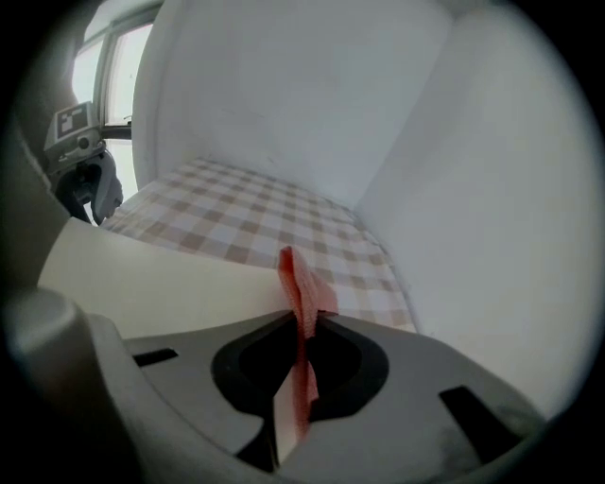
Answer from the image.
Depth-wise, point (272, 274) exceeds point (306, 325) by 2.2 inches.
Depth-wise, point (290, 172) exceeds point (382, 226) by 3.4 inches.
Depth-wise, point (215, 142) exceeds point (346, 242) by 2.8 inches.
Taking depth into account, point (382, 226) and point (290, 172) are 14.9 inches apart.
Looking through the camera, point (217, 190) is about 12.3 inches away.
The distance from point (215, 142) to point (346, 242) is 22.8 inches.
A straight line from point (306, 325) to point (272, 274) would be 2.7 inches long.
